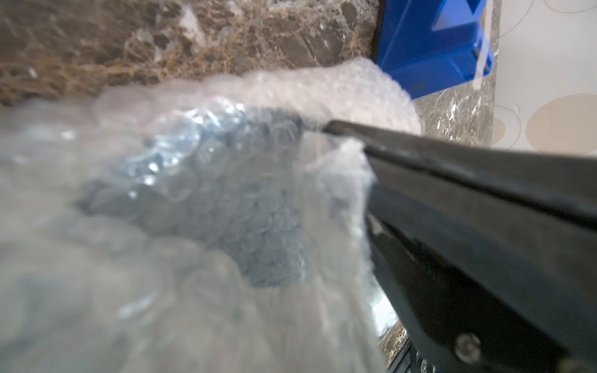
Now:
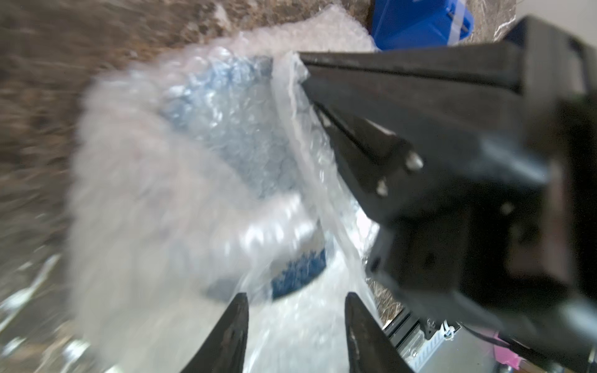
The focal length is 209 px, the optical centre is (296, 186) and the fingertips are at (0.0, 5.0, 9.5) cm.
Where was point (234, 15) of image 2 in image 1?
[210, 25]
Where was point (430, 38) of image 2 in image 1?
[448, 73]
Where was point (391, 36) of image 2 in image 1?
[401, 67]
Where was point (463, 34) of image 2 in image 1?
[483, 72]
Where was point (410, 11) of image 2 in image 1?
[427, 41]
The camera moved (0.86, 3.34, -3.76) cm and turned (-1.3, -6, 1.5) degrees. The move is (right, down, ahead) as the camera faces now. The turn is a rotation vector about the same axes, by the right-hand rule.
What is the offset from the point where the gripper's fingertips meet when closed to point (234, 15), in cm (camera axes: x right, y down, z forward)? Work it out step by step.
Same point in image 1: (210, 25)
Lens distortion: small, but non-square pixels can throw off triangulation
Depth by eye ≈ 13.9 cm
Right of the camera ≈ -4.1 cm
Down from the camera ≈ -10.7 cm
Offset = (right, down, depth) - fingertips = (-4.1, -10.7, 13.9) - (0.0, 5.0, 9.5) = (-4.1, -15.7, 4.4) cm
If I closed now, would that point be between the fingertips? no
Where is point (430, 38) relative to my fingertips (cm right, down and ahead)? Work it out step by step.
Same point in image 1: (448, 73)
Lens distortion: small
With the camera's turn undone = (448, 73) rotated by (1.3, 6, -1.5) degrees = (483, 52)
Parallax in x = 483 - 430 = 53 px
Pixels from centre = 483 - 296 = 187 px
Depth = (focal length * move right - pixels from centre * move ahead) / parallax = (209 * 0.86 - 187 * (-3.76)) / 53 = (179.74 - (-703.12)) / 53 = 882.86 / 53 = 16.7 cm
Right of the camera ≈ 10.8 cm
Down from the camera ≈ -11.1 cm
Offset = (right, down, depth) - fingertips = (10.8, -11.1, 16.7) - (0.0, 5.0, 9.5) = (10.8, -16.1, 7.2) cm
If I closed now, would that point be between the fingertips? no
